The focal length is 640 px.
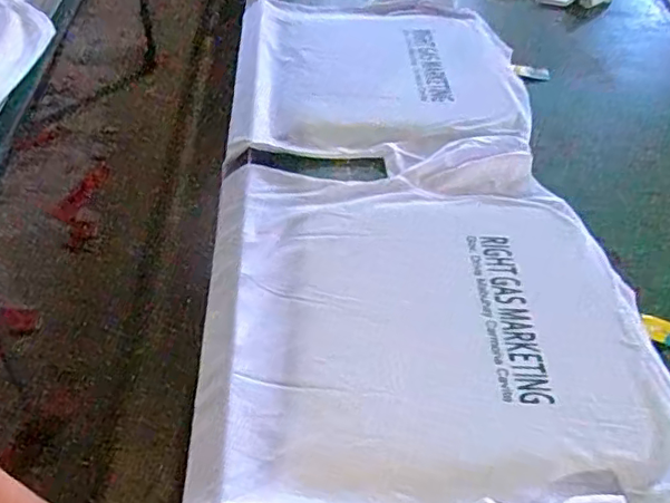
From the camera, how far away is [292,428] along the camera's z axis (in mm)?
660

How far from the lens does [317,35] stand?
1.241m

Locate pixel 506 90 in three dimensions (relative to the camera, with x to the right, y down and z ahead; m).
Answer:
(0.296, -0.277, 1.129)

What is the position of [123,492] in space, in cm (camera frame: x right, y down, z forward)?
(-32.9, 37.4, 98.6)

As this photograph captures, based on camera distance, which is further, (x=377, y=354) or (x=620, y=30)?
(x=620, y=30)

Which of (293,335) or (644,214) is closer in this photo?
(293,335)

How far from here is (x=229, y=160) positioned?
1012 mm

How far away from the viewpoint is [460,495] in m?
0.619

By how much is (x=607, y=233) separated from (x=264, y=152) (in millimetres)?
547

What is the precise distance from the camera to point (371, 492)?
618 mm

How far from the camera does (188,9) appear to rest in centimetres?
249.5

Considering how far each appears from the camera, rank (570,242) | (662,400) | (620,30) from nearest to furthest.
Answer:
(662,400)
(570,242)
(620,30)

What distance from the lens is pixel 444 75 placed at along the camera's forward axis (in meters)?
1.137

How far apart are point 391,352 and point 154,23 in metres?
2.031

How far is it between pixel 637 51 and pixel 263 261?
874 millimetres

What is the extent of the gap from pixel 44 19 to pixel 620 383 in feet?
3.871

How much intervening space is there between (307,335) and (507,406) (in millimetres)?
232

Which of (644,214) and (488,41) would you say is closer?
(644,214)

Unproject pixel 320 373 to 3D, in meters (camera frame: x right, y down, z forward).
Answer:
(-0.016, 0.133, 0.706)

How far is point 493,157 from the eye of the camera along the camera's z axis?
98.3 cm

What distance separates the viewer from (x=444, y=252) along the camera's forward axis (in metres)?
0.844

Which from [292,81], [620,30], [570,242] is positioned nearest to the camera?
[570,242]

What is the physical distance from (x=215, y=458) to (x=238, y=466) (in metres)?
0.025
